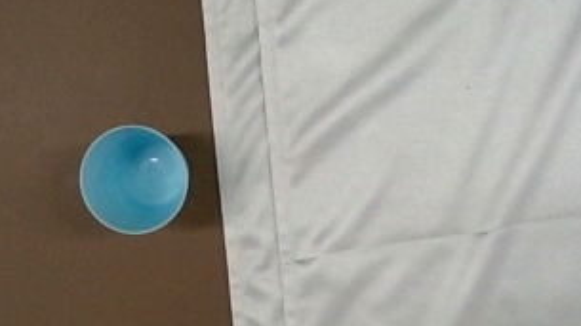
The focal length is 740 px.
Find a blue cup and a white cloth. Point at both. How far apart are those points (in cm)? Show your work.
Blue cup: at (134, 170), depth ≈ 59.9 cm
White cloth: at (540, 54), depth ≈ 57.0 cm
Offset across the image ≈ 33.1 cm
Depth offset = 59.9 - 57.0 = 2.9 cm
Straight-line distance = √(offset across the image² + depth offset²) = √(33.1² + 2.9²) = 33.2 cm
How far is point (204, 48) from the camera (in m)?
0.580
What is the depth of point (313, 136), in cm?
58.9
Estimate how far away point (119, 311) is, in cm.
62.2
